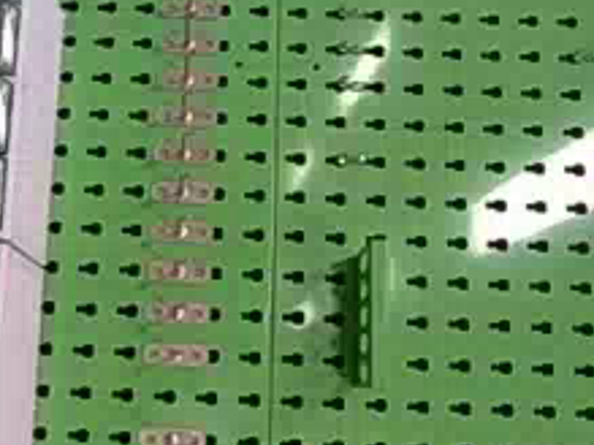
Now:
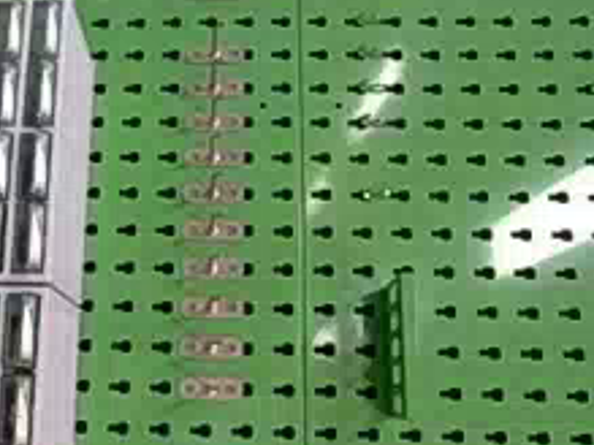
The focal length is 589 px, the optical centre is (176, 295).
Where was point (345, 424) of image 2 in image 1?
[312, 392]
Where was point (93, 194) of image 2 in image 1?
[60, 151]
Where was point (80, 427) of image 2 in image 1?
[41, 391]
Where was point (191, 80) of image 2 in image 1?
[165, 35]
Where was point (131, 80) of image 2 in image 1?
[102, 33]
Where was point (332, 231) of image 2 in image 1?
[305, 197]
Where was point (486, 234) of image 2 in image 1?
[461, 204]
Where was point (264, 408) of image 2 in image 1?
[230, 375]
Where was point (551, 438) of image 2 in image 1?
[516, 410]
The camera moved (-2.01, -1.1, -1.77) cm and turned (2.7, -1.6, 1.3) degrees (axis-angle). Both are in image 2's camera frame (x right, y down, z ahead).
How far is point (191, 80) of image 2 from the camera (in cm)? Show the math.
In image 1: (165, 35)
Lens distortion: small
Without the rotation = (165, 35) rotated by (-2.7, 1.6, -1.3) degrees = (176, 68)
Disparity in x = 176 - 191 = -15 px
Pixels from centre = 176 - 176 = 0 px
Depth = (focal length · move right - pixels from centre · move ahead) / disparity = (589 · (-2.01) - 0 · (-1.77)) / (-15) = (-1183.89 - 0) / (-15) = -1183.89 / (-15) = 78.9 cm
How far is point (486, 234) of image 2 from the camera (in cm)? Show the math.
In image 1: (461, 204)
Lens distortion: small
Without the rotation = (461, 204) rotated by (-2.7, 1.6, -1.3) degrees = (478, 225)
Disparity in y = 225 - 234 = -9 px, too small to triangulate
Depth ≈ 74.7 cm
